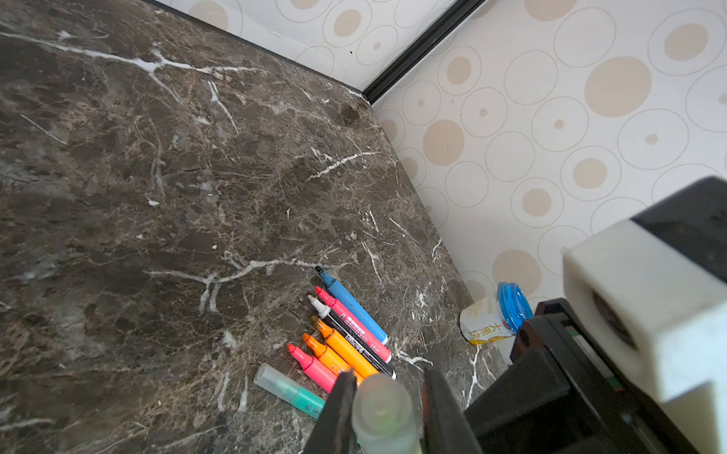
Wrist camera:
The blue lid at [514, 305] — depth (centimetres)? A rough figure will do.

Approximately 52 cm

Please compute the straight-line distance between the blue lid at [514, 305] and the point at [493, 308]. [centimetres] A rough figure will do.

Approximately 3 cm

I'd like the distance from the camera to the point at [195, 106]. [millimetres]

Approximately 345 mm

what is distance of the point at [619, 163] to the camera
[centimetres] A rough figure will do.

Approximately 56 cm

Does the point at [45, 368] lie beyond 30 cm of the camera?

No

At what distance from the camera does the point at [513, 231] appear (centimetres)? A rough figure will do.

Approximately 68 cm

